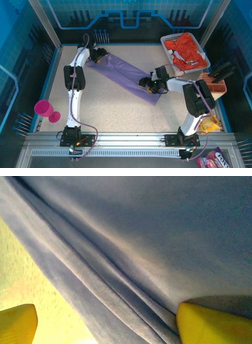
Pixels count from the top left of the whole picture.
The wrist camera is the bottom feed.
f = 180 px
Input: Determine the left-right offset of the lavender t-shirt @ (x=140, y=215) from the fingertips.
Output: 0.7 in to the right
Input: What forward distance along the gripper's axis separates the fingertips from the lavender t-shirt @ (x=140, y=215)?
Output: 1.1 in
